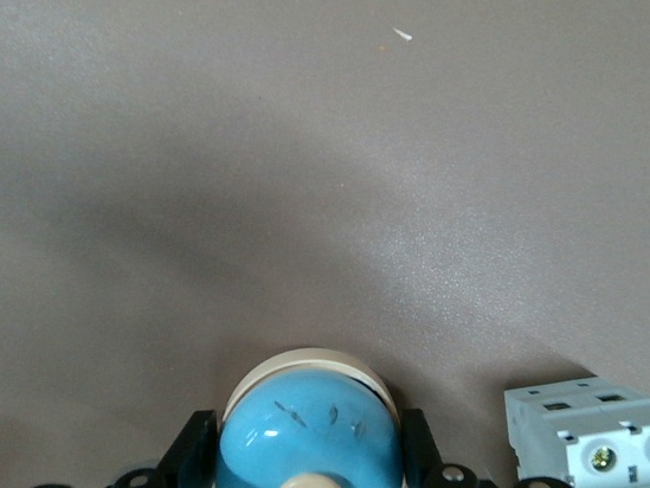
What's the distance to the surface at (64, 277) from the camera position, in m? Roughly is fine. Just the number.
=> 0.15
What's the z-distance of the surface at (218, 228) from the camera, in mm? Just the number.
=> 155
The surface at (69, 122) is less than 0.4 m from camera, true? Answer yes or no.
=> Yes.
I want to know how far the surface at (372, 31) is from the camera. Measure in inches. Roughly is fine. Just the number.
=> 6
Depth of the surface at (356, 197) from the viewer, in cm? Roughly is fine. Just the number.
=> 16
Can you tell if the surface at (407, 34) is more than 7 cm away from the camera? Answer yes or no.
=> Yes.
